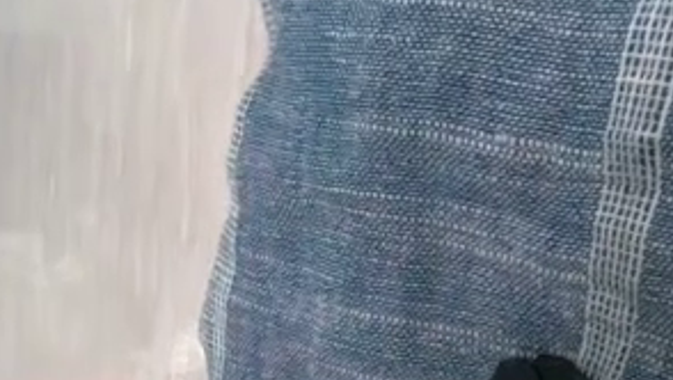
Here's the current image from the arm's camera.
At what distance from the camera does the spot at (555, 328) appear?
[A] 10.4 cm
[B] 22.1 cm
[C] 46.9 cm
A
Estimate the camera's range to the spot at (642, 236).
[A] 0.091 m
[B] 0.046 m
A
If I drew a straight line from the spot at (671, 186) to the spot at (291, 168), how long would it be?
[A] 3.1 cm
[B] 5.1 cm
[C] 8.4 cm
C
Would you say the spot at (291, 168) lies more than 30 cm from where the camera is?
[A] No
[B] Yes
A
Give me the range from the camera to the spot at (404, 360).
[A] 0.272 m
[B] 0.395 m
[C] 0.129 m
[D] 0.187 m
C
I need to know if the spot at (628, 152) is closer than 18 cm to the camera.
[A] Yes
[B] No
A
